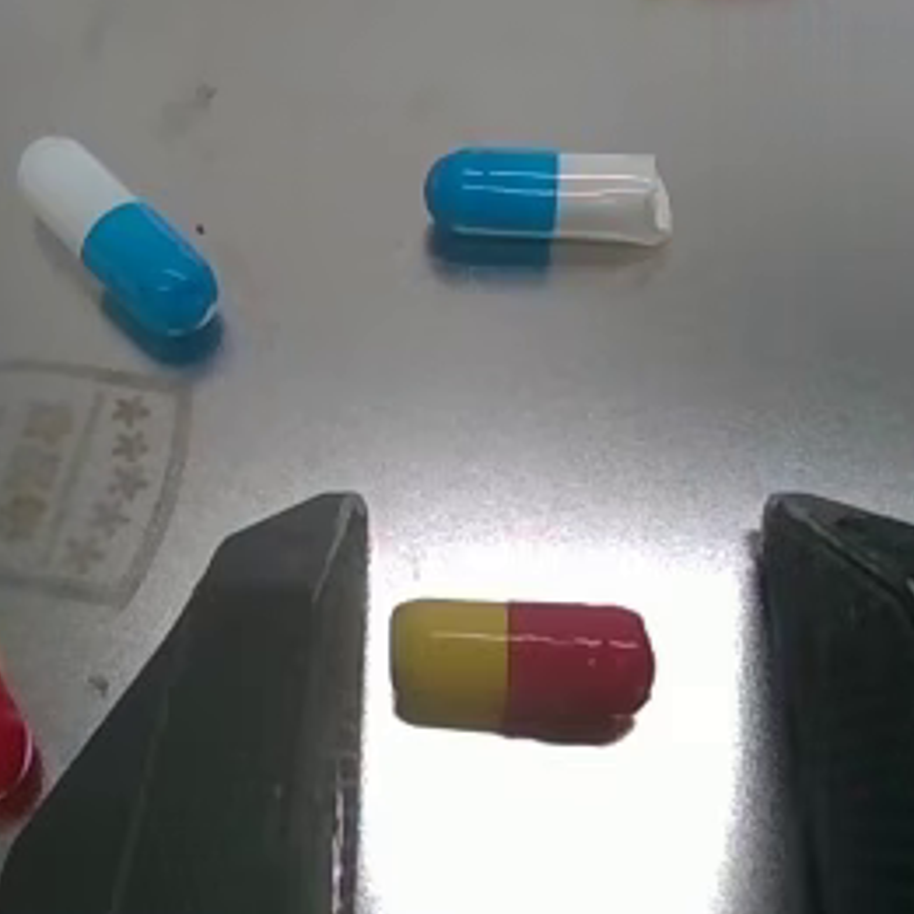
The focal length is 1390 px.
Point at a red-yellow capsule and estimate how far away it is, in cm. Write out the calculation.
Position in the image: (520, 667)
Endpoints: (388, 668), (651, 676)
Size in pixels = √((651 - 388)² + (676 - 668)²) = 263 px
Actual size ≈ 1.9 cm
Depth = focal length × actual size / size in pixels = 1390 × 1.9 / 263 = 10.0 cm
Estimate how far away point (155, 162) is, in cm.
12.4
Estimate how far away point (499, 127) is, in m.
0.126
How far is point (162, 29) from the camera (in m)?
0.132
